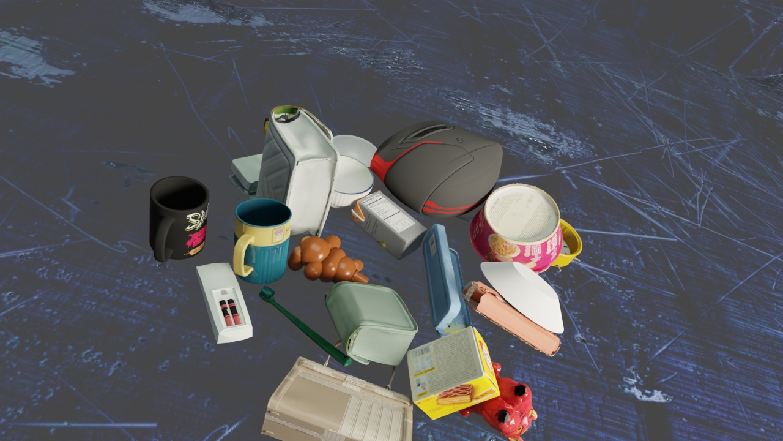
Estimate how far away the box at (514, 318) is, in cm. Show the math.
Endpoints: (464, 286), (558, 349)
Real size ≈ 18.2 cm
Apparent size = √((558 − 464)² + (349 − 286)²) = 113 px
Focal length ≈ 560 px
Depth = focal length × real size ÷ apparent size = 560 × 18.2 ÷ 113 = 90.2 cm
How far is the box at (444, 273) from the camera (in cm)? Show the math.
Endpoints: (433, 224), (454, 331)
Real size ≈ 18.2 cm
Apparent size = √((454 − 433)² + (331 − 224)²) = 109 px
Depth = focal length × real size ÷ apparent size = 560 × 18.2 ÷ 109 = 93.5 cm
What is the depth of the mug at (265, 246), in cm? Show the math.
Endpoints: (263, 198), (259, 284)
Real size ≈ 12.9 cm
Apparent size = √((263 − 259)² + (284 − 198)²) = 86 px
Depth = focal length × real size ÷ apparent size = 560 × 12.9 ÷ 86 = 84.0 cm
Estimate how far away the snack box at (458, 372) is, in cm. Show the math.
Endpoints: (410, 388), (490, 358)
Real size ≈ 11.7 cm
Apparent size = √((490 − 410)² + (388 − 358)²) = 85 px
Depth = focal length × real size ÷ apparent size = 560 × 11.7 ÷ 85 = 77.1 cm
